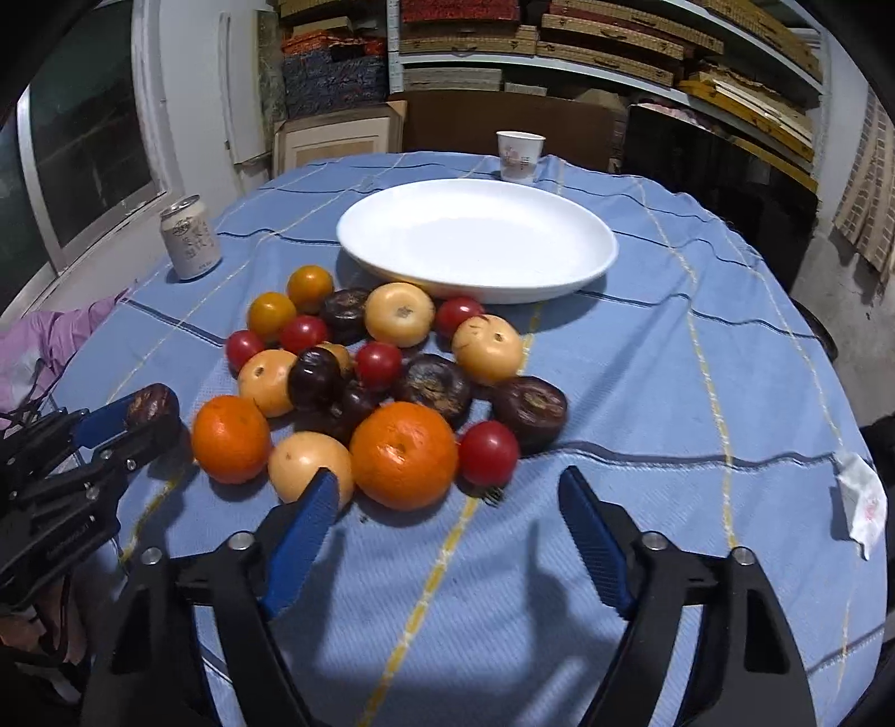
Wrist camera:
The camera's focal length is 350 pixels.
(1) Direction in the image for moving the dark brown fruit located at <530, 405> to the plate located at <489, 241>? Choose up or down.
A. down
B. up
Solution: B
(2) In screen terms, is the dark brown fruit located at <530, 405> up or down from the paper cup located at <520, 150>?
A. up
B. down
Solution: B
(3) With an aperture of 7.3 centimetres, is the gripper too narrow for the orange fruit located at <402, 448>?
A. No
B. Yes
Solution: A
